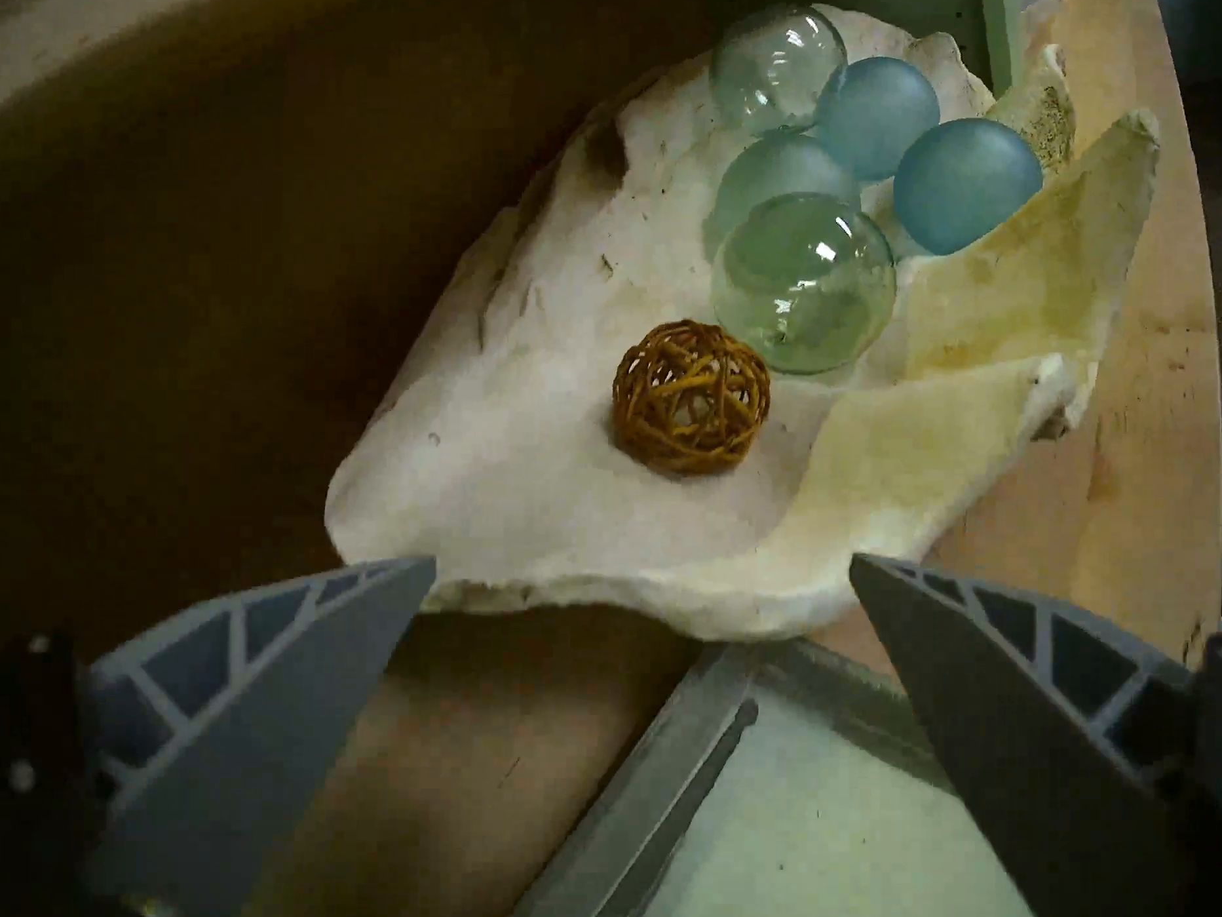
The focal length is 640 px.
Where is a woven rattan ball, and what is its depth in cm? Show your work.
Pixel: (688, 387)
Endpoints: (651, 467), (724, 331)
Apparent span = √((724 - 651)² + (467 - 331)²) = 154 px
Real span ≈ 7.2 cm
Distance from the camera = focal length × real span / apparent span = 640 × 7.2 / 154 = 29.9 cm
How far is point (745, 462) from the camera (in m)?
0.311
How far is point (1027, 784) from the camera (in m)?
0.065
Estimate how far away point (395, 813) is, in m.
0.319
